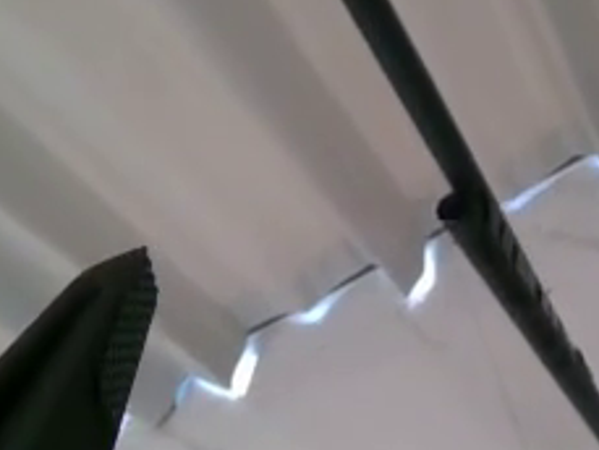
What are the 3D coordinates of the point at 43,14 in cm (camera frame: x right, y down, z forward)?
(-29.8, -24.7, 108.3)

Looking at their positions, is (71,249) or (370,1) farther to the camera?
(71,249)

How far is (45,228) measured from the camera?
1271 millimetres

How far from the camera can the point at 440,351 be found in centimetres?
135.0

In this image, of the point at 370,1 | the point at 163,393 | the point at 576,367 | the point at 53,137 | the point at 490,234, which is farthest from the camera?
the point at 163,393

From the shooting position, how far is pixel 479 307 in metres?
1.371

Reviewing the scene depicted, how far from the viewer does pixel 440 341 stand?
136.3cm

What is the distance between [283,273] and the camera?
149.4cm

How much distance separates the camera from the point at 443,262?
147.9cm

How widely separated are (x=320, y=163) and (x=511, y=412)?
0.469 m

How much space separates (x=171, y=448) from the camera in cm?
153.0

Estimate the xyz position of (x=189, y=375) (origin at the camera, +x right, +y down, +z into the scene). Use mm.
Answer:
(-192, 273, 1558)

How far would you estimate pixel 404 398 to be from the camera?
1.325m

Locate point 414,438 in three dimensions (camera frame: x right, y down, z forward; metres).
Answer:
(0.177, 0.324, 1.264)

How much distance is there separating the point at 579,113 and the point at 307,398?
2.112ft

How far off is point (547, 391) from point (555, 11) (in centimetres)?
54.5

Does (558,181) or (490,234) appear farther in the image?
(558,181)

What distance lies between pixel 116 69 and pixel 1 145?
7.68 inches

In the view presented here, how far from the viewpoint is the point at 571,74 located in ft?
4.090

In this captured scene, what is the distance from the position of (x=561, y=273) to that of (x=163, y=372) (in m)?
0.702

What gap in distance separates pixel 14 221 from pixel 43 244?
0.058m

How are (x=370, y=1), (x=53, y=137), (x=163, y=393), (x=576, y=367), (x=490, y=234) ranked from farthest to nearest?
(x=163, y=393) > (x=53, y=137) > (x=576, y=367) > (x=490, y=234) > (x=370, y=1)
